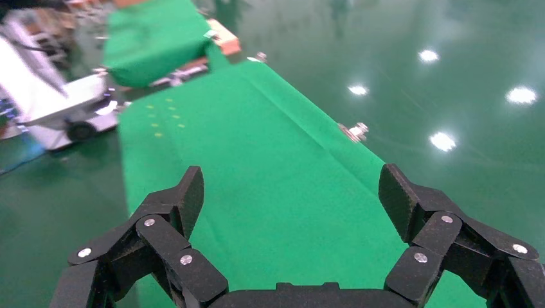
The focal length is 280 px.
Q: The green table at column 276, row 185: more than 100 cm from the lens or not?
A: no
Q: The spot at column 153, row 95: more than 60 cm from the lens or not?
A: yes
Q: The spot at column 247, row 210: more than 41 cm from the lens or not?
A: yes
Q: The spot at column 151, row 61: more than 200 cm from the lens or not?
A: no
